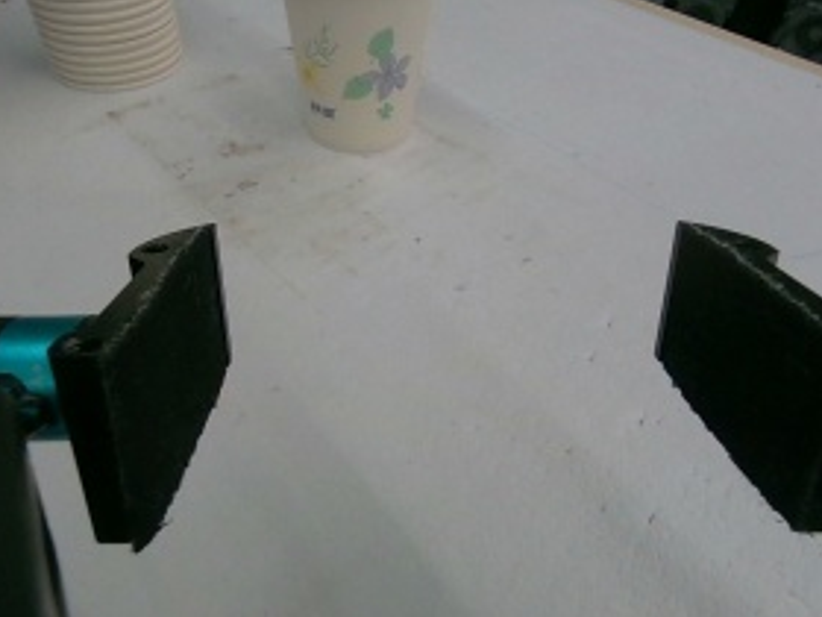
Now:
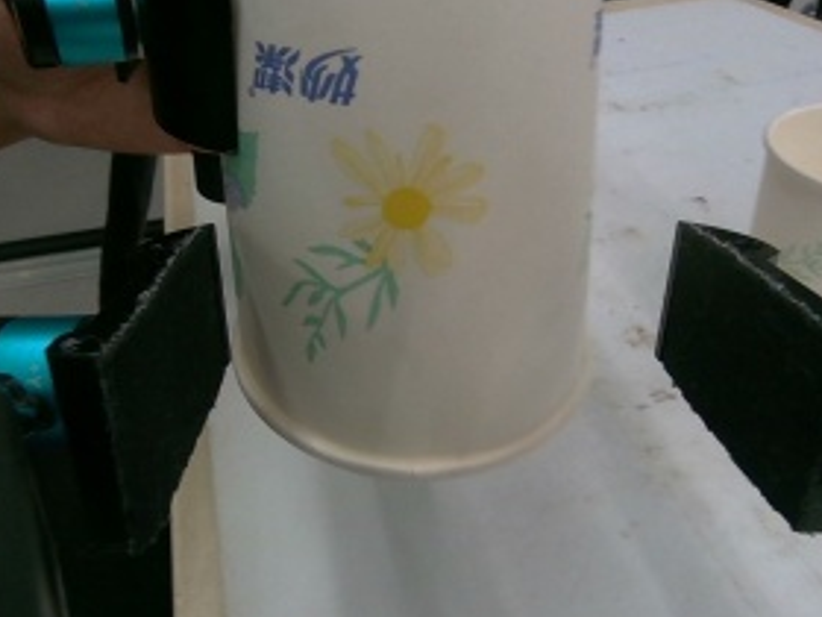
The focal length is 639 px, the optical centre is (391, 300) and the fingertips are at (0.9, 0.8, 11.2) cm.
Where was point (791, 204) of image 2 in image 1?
[298, 6]
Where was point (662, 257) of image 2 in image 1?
[256, 93]
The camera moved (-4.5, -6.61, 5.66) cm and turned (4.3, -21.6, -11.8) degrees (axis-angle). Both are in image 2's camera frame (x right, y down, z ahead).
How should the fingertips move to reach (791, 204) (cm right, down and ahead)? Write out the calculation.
In image 1: (298, 6)
Lens distortion: small
Without the rotation = (298, 6) rotated by (-4.3, 21.6, 11.8) degrees = (598, 66)
Shift in x = 598 - 791 = -193 px
Pixels from centre = 598 - 391 = 207 px
Depth = (focal length * move right - pixels from centre * move ahead) / shift = (639 * (-4.5) - 207 * 5.66) / (-193) = (-2875.5 - 1171.62) / (-193) = -4047.12 / (-193) = 21.0 cm
Right of the camera ~ 13.3 cm
Down from the camera ~ -3.2 cm
From the fingertips = (right, down, depth) - fingertips = (13.3, -3.2, 21.0) - (0.9, 0.8, 11.2) = (12.4, -4.0, 9.8) cm
Is that point where the fingertips would close? no
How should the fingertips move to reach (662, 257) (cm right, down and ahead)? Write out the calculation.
In image 1: (256, 93)
Lens distortion: small
Without the rotation = (256, 93) rotated by (-4.3, 21.6, 11.8) degrees = (538, 146)
Shift in x = 538 - 662 = -124 px
Pixels from centre = 538 - 391 = 147 px
Depth = (focal length * move right - pixels from centre * move ahead) / shift = (639 * (-4.5) - 147 * 5.66) / (-124) = (-2875.5 - 832.02) / (-124) = -3707.52 / (-124) = 29.9 cm
Right of the camera = (x - centre x) * depth / focal length = (662 - 391) * 29.9 / 639 = 12.7 cm
Down from the camera = (y - centre y) * depth / focal length = (257 - 300) * 29.9 / 639 = -2.0 cm
From the fingertips = (right, down, depth) - fingertips = (12.7, -2.0, 29.9) - (0.9, 0.8, 11.2) = (11.8, -2.8, 18.7) cm
Is that point where the fingertips would close? no
